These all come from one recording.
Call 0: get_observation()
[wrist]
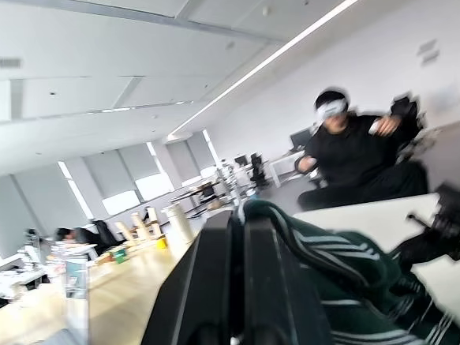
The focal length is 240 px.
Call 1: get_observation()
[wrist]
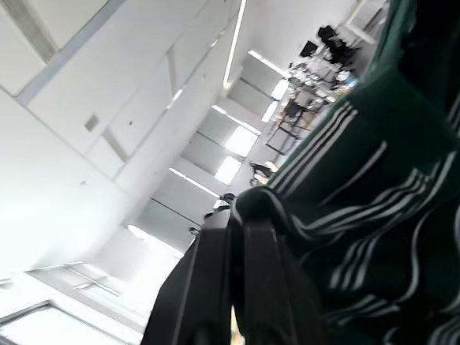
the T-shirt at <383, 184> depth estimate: 4 inches.
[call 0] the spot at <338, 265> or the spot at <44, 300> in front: The spot at <338, 265>.
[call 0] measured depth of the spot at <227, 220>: 3 inches.
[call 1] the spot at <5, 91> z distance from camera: 65 inches.
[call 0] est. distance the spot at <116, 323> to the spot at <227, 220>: 27 inches.
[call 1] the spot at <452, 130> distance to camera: 5 inches.
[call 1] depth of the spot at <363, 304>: 4 inches.
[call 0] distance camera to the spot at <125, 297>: 28 inches.
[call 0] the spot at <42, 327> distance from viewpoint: 28 inches.
